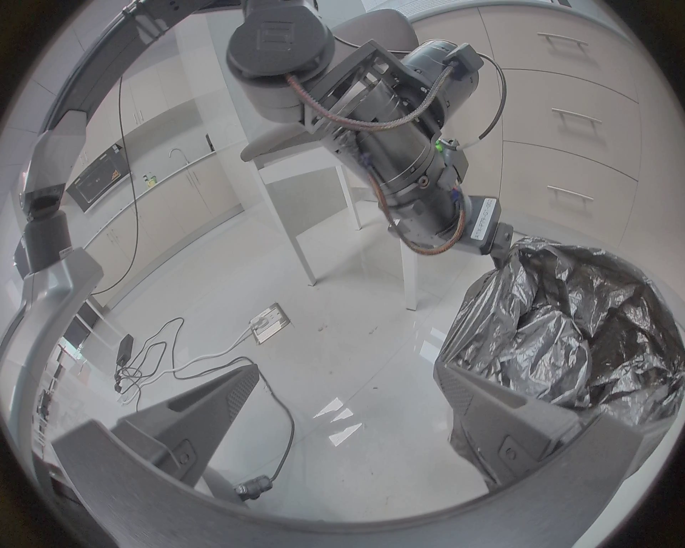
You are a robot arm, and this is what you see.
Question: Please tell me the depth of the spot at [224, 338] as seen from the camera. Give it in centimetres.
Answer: It's roughly 53.2 centimetres from the lens.

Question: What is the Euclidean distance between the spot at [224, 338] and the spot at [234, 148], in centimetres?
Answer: It's about 100.8 centimetres.

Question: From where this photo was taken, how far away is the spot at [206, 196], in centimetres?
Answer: 171.5 centimetres, roughly.

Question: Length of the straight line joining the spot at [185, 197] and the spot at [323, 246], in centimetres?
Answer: Around 194.8 centimetres, point to point.

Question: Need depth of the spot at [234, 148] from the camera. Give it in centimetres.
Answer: Approximately 83.7 centimetres.

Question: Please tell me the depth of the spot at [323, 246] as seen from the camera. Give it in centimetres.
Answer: Somewhere near 81.4 centimetres.

